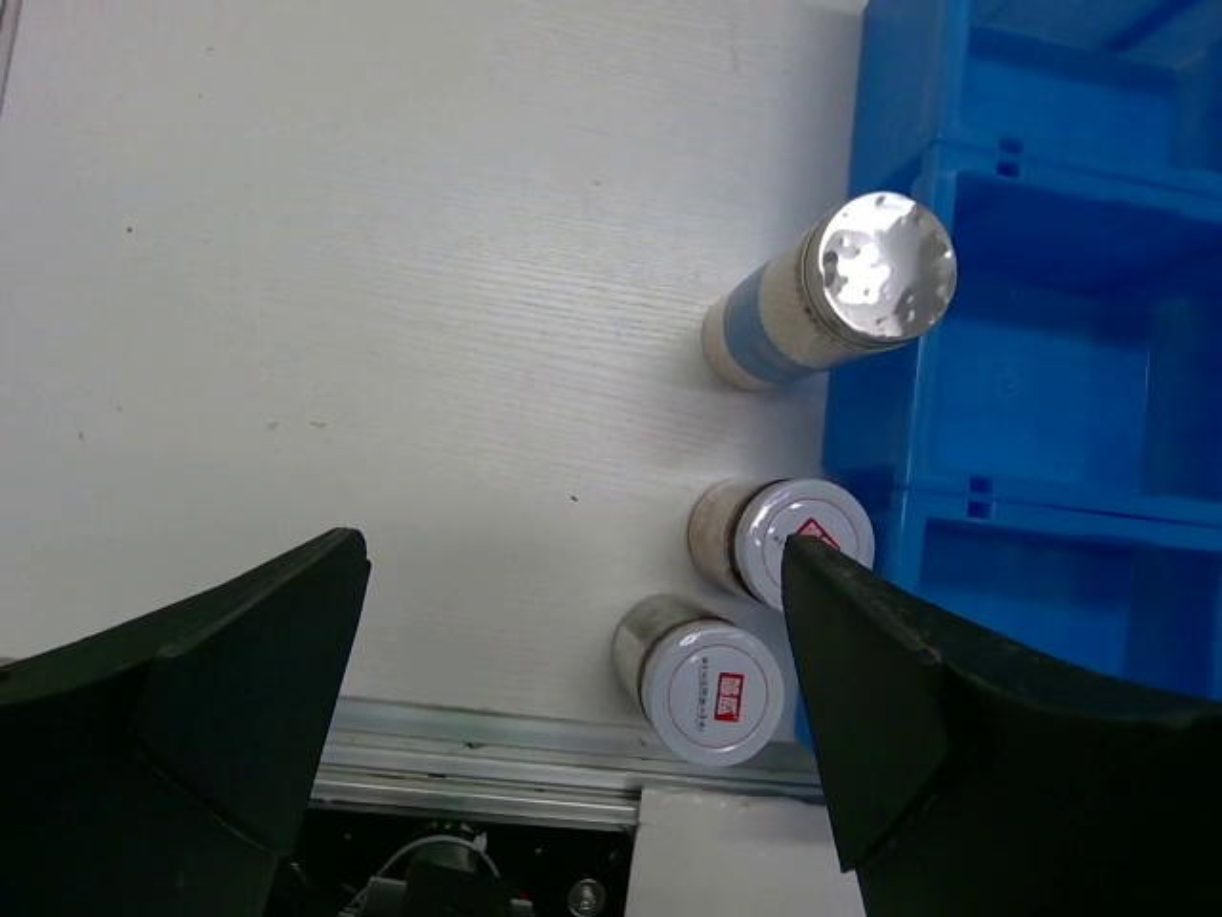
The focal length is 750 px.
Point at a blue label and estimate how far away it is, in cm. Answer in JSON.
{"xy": [749, 342], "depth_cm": 35.6}
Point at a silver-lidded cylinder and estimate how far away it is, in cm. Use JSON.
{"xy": [867, 281], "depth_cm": 27.7}
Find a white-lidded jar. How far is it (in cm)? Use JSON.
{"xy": [707, 682], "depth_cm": 31.9}
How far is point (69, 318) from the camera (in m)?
0.376
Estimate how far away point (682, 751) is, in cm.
31.8
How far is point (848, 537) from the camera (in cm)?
32.9
